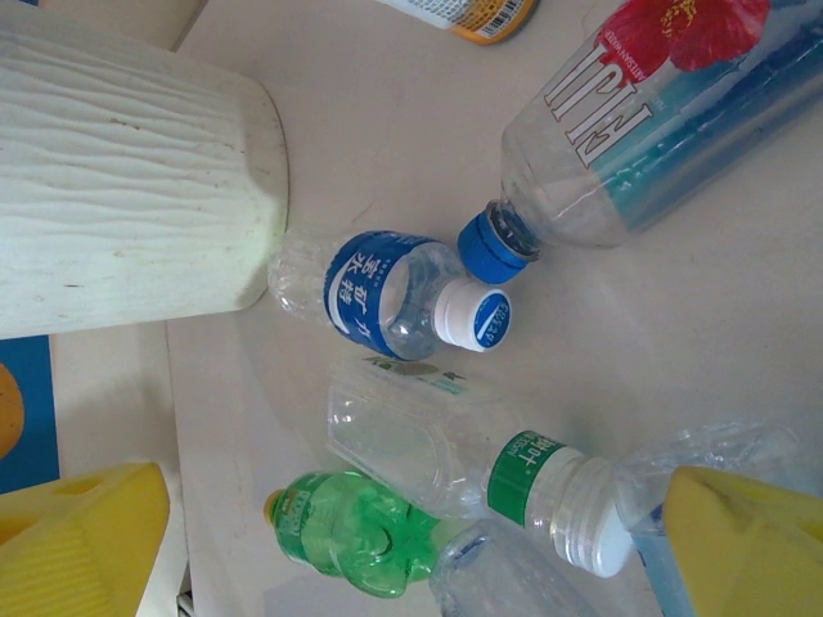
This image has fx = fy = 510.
> If the photo were rotated 180 degrees, which side would the blue-labelled bottle at pixel (678, 86) end up on, right or left?
left
> Counting pixel columns from the left edge, does the green bottle at pixel (341, 523) sit in a lower-numbered column than the blue-labelled bottle at pixel (678, 86)?
yes
> To line up the gripper with the green bottle at pixel (341, 523), which way, left or right, should the gripper be moved in the camera's view?
left
> If a horizontal line sweeps up the photo from its bottom edge, which would it touch first, the green bottle at pixel (341, 523) or the blue-labelled bottle at pixel (678, 86)?
the green bottle
